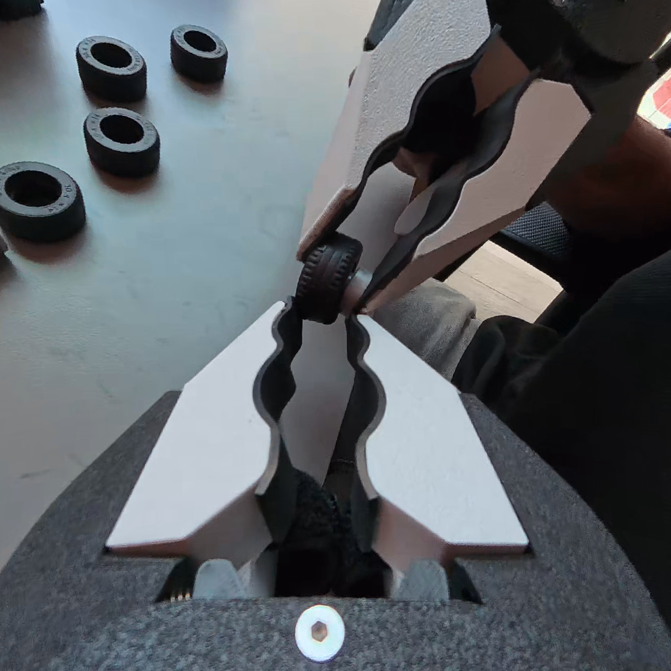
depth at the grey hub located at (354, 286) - 13.0cm.
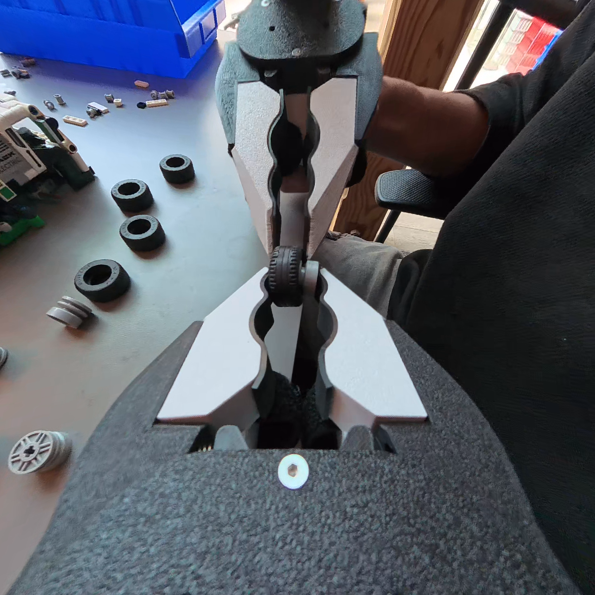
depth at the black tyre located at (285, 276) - 11.4cm.
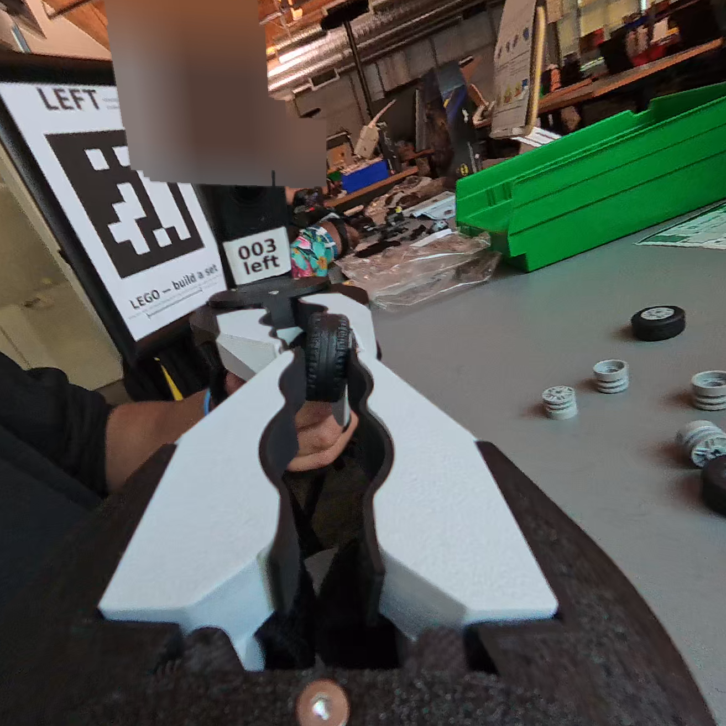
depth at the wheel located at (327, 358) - 14.1cm.
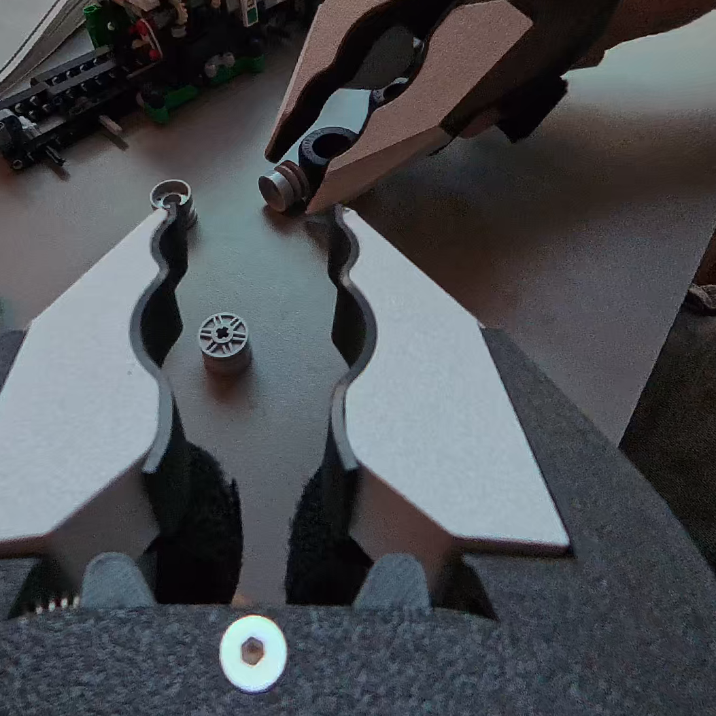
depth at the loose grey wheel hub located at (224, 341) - 18.1cm.
